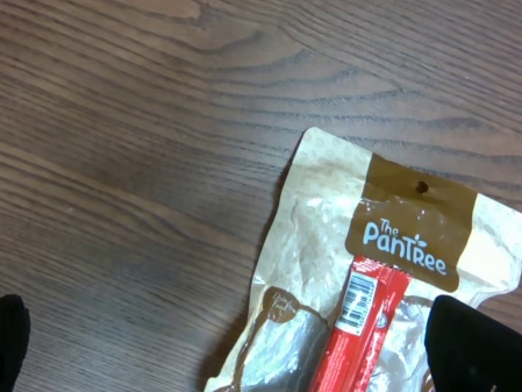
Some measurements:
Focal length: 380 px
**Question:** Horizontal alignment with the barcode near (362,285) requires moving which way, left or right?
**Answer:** Right!

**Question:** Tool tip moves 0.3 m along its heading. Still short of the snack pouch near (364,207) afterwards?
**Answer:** no

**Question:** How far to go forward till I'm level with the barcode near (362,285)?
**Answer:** That'd be 93 mm.

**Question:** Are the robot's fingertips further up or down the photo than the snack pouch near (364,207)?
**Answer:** The robot's fingertips are further down in the photo.

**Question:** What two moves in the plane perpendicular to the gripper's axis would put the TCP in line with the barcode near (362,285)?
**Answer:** The in-plane displacement from the gripper axis to the barcode near (362,285) amounts to 79 mm to the right and 71 mm down.

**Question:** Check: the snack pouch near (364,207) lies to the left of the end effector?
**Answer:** no

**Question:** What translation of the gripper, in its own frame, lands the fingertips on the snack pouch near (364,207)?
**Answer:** You'd move 83 mm to the right, 37 mm down and 120 mm forward.

